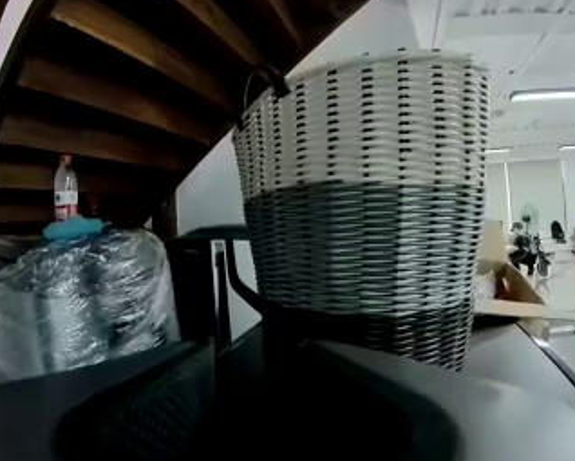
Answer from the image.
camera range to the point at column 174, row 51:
3.5ft
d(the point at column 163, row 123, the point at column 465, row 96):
4.9ft
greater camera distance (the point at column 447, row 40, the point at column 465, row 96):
the point at column 447, row 40
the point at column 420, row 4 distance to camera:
4.4ft
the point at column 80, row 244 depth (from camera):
1.7ft
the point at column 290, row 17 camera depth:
4.2ft
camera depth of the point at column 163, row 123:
4.4ft
